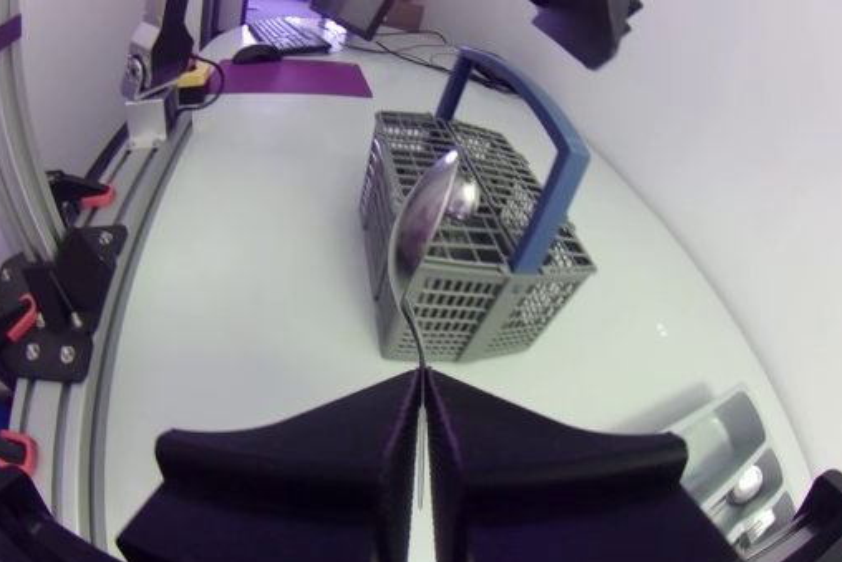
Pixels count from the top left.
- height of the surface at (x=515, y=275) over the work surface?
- 115 mm.
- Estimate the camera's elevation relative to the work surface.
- 269 mm.
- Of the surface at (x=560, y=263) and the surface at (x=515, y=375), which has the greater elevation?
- The surface at (x=560, y=263).
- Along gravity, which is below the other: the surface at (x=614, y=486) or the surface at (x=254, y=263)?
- The surface at (x=254, y=263).
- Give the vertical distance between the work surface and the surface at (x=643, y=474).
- 234 mm.
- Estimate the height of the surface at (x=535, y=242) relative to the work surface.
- 142 mm.
